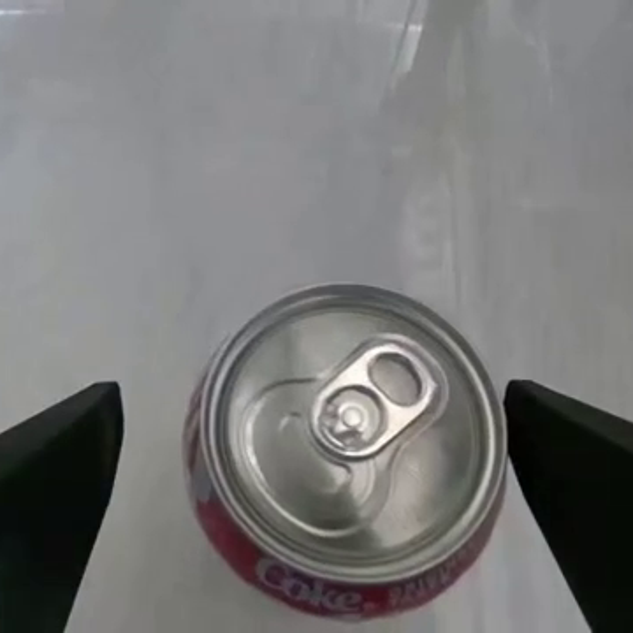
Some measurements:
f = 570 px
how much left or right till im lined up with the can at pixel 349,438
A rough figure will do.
4 mm right.

